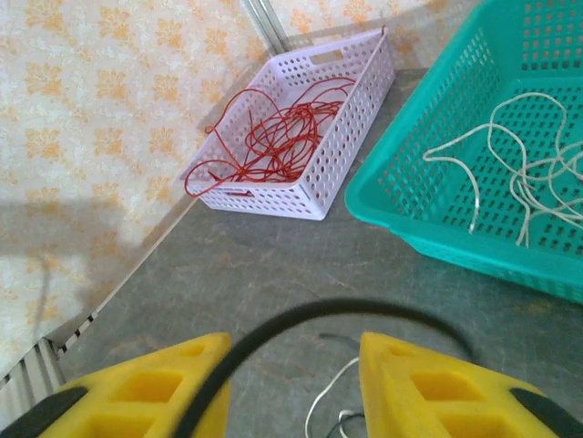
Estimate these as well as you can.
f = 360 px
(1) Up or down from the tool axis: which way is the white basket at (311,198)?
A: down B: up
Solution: A: down
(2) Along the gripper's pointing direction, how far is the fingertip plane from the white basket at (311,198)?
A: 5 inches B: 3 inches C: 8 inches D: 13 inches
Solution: D: 13 inches
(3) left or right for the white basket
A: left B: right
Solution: B: right
